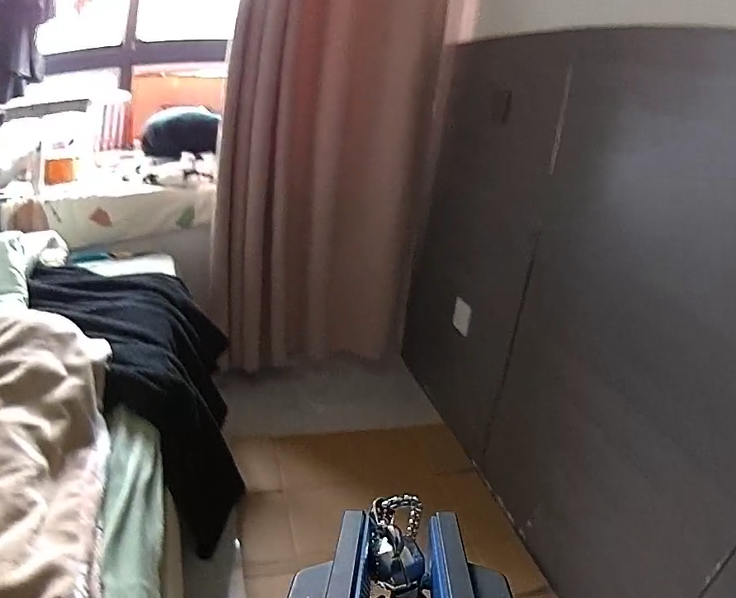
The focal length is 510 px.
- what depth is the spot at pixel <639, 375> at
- 80.7 cm.
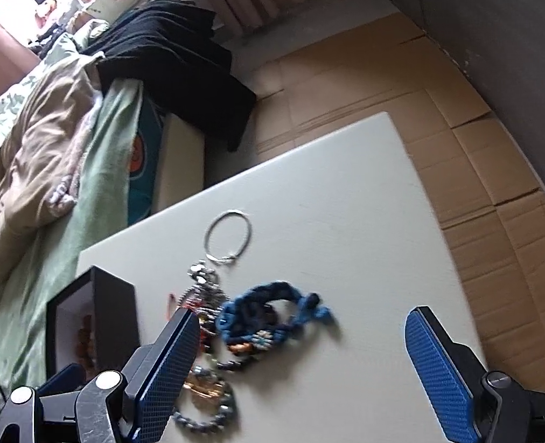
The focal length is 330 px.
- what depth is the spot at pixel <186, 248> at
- 32.4 cm.
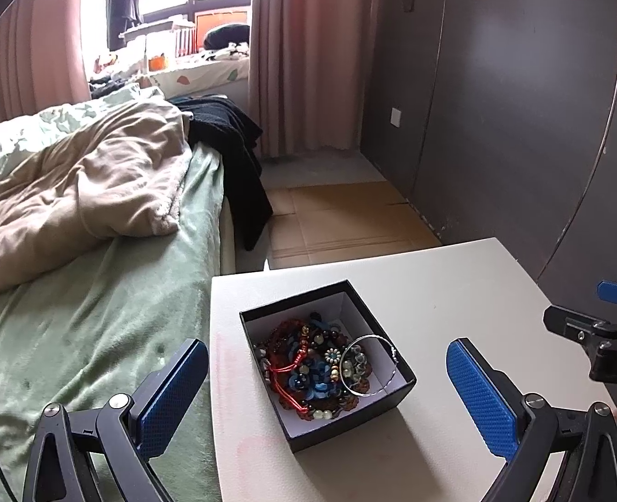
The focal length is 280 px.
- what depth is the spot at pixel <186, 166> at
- 56.7 cm.
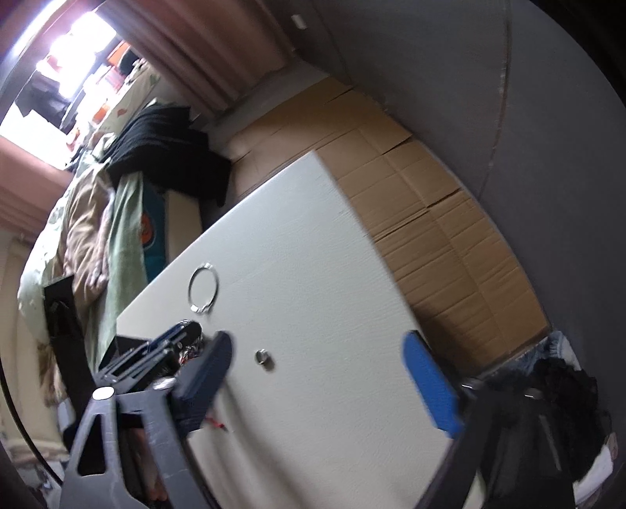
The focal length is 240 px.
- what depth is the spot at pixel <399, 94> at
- 56.1 cm.
